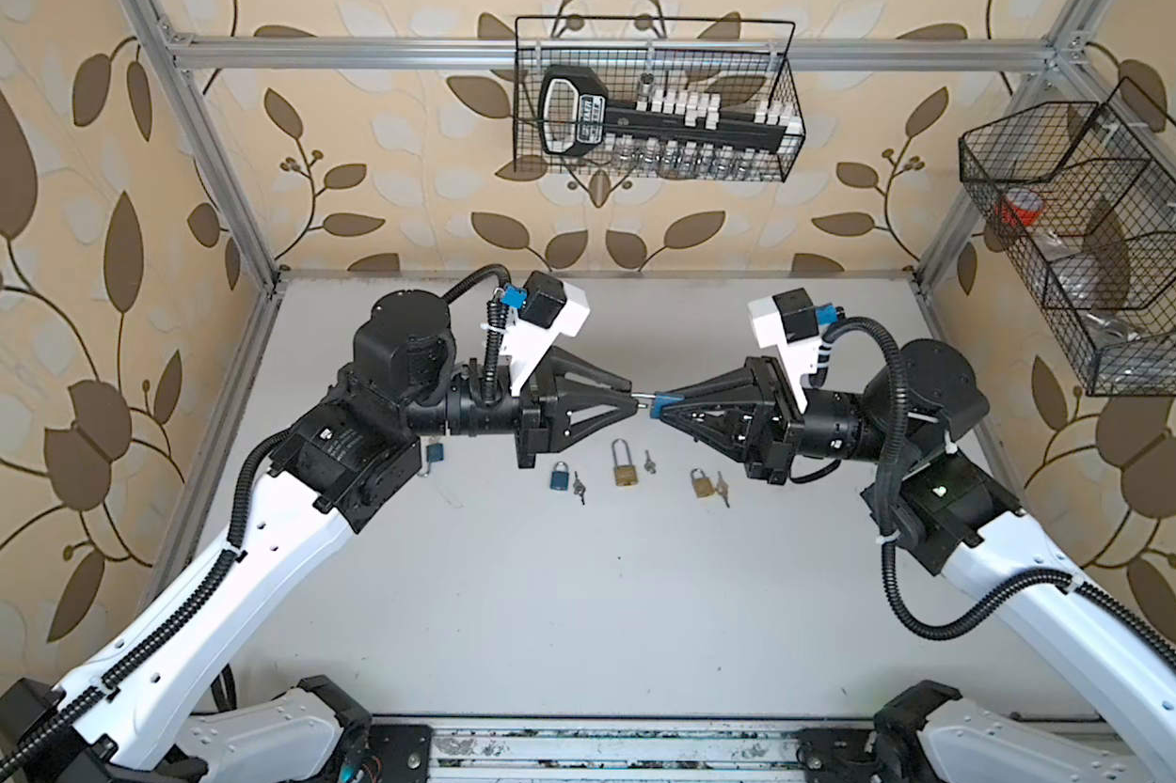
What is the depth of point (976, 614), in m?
0.479
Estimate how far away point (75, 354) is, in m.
0.795
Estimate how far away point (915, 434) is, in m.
0.511
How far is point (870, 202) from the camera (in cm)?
113.5
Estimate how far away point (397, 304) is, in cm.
49.7
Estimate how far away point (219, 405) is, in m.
1.122
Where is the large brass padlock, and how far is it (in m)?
(626, 474), 0.972 m
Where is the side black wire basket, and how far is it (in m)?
(1110, 224), 0.818 m
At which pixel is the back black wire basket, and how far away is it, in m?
(639, 99), 0.832 m
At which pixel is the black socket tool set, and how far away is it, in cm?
(665, 129), 84.7 cm
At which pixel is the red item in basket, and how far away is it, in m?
(1023, 206), 0.893 m
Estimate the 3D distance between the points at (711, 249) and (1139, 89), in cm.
59.6
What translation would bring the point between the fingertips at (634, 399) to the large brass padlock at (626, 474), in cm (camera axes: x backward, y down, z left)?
-39.0, 13.5, -3.3
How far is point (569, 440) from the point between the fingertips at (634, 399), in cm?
6.6
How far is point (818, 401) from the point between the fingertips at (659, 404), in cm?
12.7
